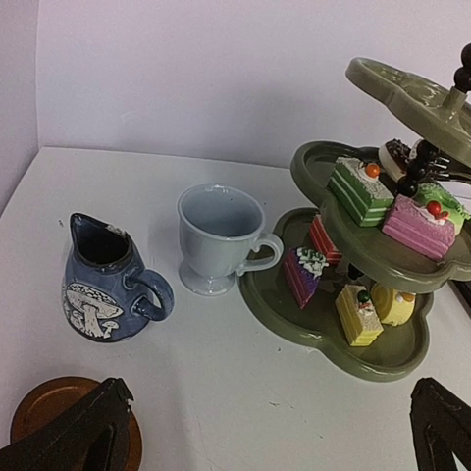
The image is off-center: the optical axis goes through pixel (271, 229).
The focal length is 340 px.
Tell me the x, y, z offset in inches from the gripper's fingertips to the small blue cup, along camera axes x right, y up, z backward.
-5.2, 0.5, -5.9

